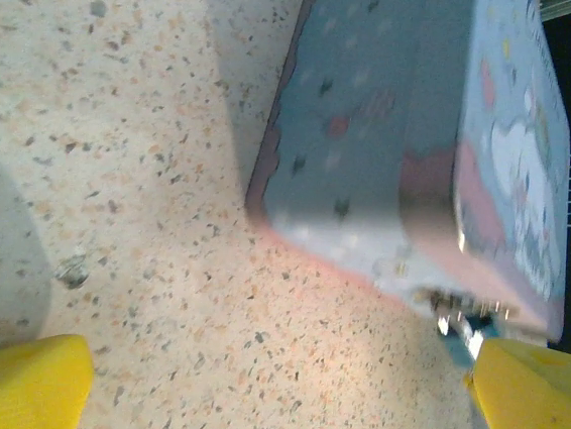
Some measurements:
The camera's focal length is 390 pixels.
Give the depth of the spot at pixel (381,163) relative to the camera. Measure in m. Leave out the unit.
0.103
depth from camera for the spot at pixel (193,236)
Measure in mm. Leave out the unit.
127
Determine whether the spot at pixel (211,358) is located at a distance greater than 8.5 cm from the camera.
Yes.
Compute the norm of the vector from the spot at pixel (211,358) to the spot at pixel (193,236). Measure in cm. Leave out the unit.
4.2
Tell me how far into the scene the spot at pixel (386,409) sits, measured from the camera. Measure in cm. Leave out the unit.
21.8
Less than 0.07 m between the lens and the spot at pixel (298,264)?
No.
